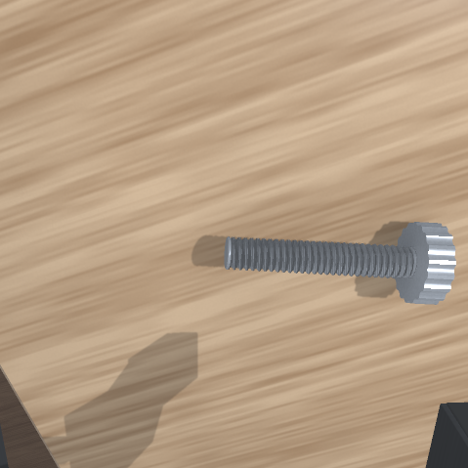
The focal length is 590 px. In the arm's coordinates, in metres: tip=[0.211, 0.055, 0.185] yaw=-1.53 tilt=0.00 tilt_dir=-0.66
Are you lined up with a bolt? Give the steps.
Bolt: pixel (408, 263)
Spot straight below the gripper: (197, 252)
Gap right in the picture ≈ 0.072 m
Gap up in the picture ≈ 0.003 m
Picture right, in the arm's axes = (cos(yaw), sin(yaw)) = (cos(-1.53), sin(-1.53)) = (0.041, -0.999)
Picture up, in the arm's axes = (-sin(yaw), cos(yaw)) = (0.999, 0.041)
Move = gap right × picture right + gap up × picture up = 0.072 × (0.041, -0.999) + 0.003 × (0.999, 0.041) = (0.006, -0.072) m
Goal = tip + move = (0.211, 0.055) + (0.006, -0.072) = (0.217, -0.017) m
Distance to move = √(0.006² + (-0.072)²) = 0.072 m
Lined up (within 0.02 m)? 0.072 ≥ 0.02, so no
